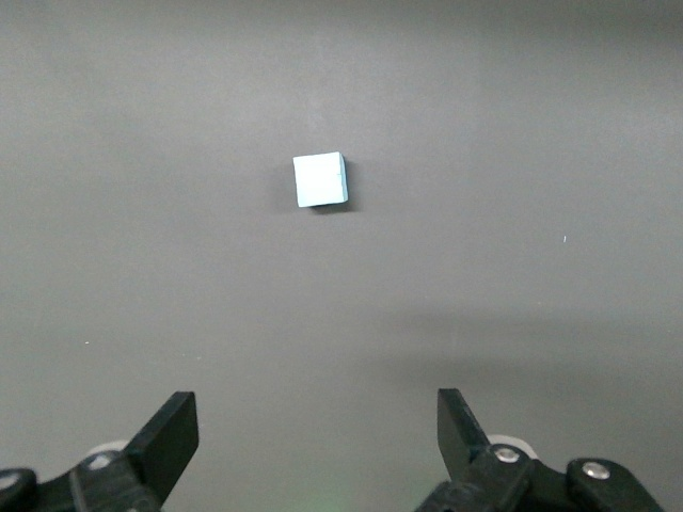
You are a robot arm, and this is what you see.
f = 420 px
Prompt: Estimate depth: the surface at 396,163.
Response: 0.553 m

Prompt: Estimate the distance that separates the surface at 275,233 and the surface at 615,325.
Response: 0.480 m

Prompt: Is the surface at 183,416 set back farther from the camera than the surface at 275,233? (Y/N)
Response: N

Prompt: Where along the depth axis is the surface at 256,173, counting from the camera?
Response: 0.576 m

Prompt: Could you check if the surface at 615,325 is closer to the camera than 0.27 m? (Y/N)
Response: N

Prompt: Estimate the camera's range to the surface at 314,210.
Response: 0.575 m

